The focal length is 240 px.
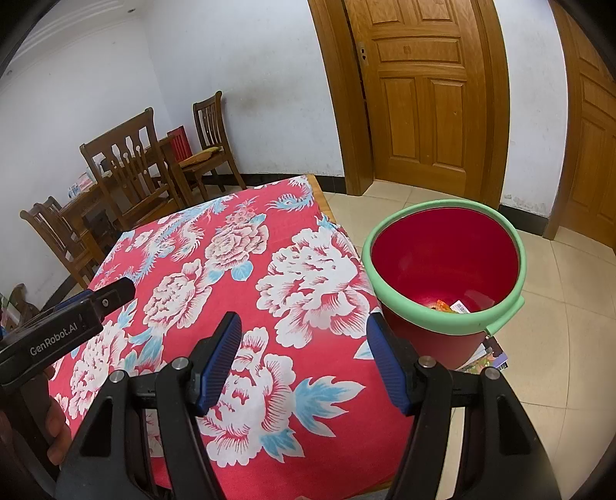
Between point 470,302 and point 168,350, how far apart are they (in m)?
0.547

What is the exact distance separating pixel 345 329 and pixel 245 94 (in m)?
1.830

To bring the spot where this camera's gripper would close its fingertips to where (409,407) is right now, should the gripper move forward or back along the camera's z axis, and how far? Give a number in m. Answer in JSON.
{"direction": "back", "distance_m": 0.070}

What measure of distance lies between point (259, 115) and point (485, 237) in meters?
1.691

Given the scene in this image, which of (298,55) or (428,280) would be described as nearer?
(428,280)

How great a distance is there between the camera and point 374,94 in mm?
1225

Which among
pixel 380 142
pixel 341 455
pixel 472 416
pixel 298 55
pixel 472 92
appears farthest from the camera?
pixel 380 142

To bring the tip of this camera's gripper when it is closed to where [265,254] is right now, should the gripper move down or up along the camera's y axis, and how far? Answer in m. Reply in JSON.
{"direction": "up", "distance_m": 0.037}

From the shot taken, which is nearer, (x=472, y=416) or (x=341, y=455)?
(x=472, y=416)

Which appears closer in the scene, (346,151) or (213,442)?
(213,442)

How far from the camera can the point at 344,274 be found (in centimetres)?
26.5

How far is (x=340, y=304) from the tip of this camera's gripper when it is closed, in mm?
113

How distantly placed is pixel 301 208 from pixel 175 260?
23.8 cm

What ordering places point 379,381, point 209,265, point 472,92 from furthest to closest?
1. point 472,92
2. point 209,265
3. point 379,381

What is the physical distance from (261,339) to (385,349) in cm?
15.9

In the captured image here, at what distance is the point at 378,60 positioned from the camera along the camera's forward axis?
104.3 cm

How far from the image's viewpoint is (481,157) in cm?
104.2

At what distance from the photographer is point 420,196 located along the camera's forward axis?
1.371 m

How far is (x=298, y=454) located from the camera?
13.1 cm

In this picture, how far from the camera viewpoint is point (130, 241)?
19.31 inches

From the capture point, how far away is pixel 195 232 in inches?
16.77

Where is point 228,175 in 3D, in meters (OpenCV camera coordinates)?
(-0.751, -0.766, 2.125)

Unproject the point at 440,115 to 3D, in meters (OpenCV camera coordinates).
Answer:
(0.796, -0.825, 1.061)

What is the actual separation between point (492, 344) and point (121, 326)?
2.319 feet

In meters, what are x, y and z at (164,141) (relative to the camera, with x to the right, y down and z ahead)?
(-0.823, -0.658, 1.081)

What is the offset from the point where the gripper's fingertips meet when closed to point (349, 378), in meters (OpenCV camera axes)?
(0.034, 0.065, 0.046)

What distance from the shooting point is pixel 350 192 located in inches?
60.57
